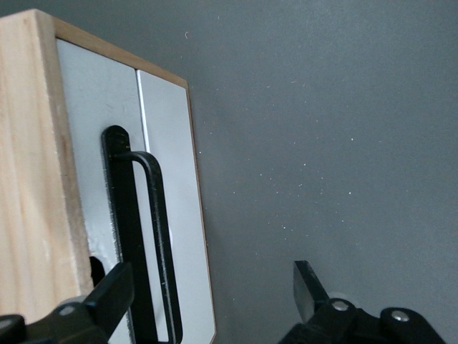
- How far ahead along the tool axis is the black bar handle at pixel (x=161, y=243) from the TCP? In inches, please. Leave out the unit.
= 1.6
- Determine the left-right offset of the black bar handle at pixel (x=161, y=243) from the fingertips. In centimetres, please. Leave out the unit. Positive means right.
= -4.1
